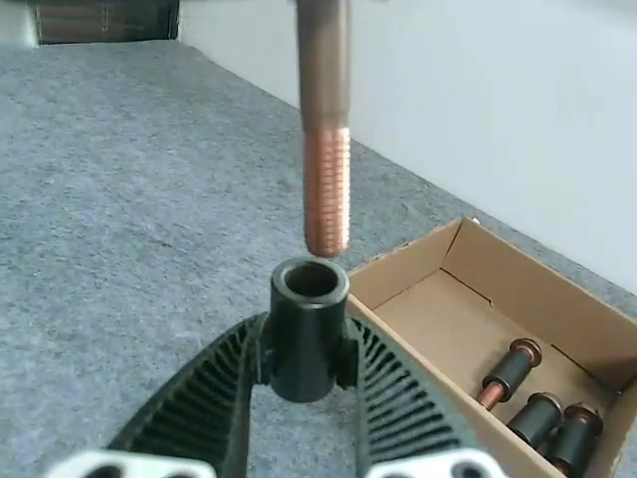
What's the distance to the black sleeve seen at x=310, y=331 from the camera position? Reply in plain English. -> Relative to the camera, the black sleeve seen at x=310, y=331 sits at a depth of 10.7 centimetres.
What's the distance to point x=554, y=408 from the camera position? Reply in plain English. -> Relative to the camera, point x=554, y=408 sits at a depth of 25.6 centimetres.
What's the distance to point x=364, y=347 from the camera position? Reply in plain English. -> Relative to the camera, point x=364, y=347 sits at a depth of 11.0 centimetres.
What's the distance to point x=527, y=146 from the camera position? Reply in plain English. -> Relative to the camera, point x=527, y=146 sits at a depth of 44.0 centimetres.
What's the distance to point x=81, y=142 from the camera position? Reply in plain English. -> Relative to the camera, point x=81, y=142 sits at a depth of 40.7 centimetres.
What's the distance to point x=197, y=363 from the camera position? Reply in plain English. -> Relative to the camera, point x=197, y=363 sits at a depth of 9.9 centimetres.
